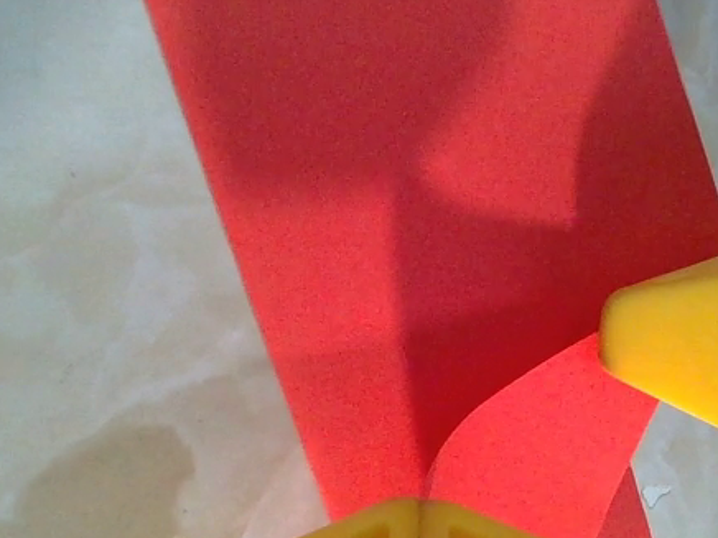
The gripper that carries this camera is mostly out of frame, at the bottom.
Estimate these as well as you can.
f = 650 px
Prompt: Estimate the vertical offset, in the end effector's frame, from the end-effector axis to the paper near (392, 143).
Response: up by 4.4 cm

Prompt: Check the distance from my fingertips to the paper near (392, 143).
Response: approx. 7.2 cm

